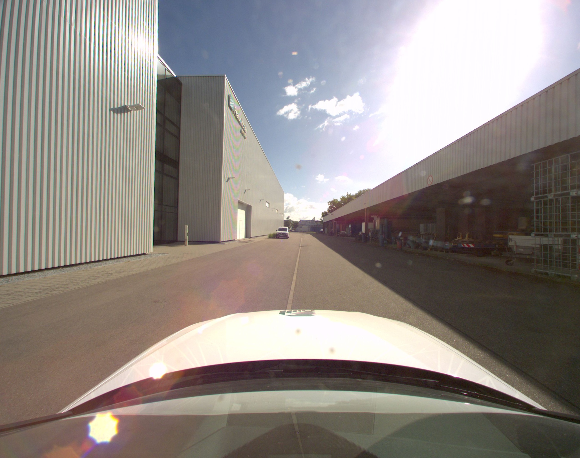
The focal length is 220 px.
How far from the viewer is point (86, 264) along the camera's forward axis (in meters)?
7.11

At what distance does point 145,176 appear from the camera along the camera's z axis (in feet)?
31.6

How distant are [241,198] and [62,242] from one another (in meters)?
18.5

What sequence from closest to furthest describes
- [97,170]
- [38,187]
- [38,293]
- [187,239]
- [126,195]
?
[38,293]
[38,187]
[97,170]
[126,195]
[187,239]

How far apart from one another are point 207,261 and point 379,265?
23.5 feet

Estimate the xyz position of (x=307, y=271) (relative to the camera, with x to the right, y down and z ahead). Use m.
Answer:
(0.48, 1.55, 7.69)

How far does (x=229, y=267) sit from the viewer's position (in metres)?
8.01

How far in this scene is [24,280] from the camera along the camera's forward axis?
509 centimetres

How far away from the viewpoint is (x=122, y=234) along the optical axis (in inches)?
332

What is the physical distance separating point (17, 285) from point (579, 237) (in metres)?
14.7

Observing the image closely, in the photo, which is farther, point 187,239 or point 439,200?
point 439,200

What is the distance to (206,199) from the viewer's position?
738 inches

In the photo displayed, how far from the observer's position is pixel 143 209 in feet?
31.4

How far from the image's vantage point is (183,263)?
8.27 meters

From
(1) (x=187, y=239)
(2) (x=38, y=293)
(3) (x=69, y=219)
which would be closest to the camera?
(2) (x=38, y=293)

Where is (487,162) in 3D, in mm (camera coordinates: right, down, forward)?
(7653, -2559, 8571)

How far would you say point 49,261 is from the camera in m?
6.04

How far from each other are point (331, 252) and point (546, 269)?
911cm

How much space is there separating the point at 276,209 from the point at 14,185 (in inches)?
1994

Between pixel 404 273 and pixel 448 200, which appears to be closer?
pixel 404 273

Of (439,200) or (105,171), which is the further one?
(439,200)

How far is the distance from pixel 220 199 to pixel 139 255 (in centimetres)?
983

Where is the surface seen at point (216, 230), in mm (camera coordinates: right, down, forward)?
(-6700, 195, 18658)
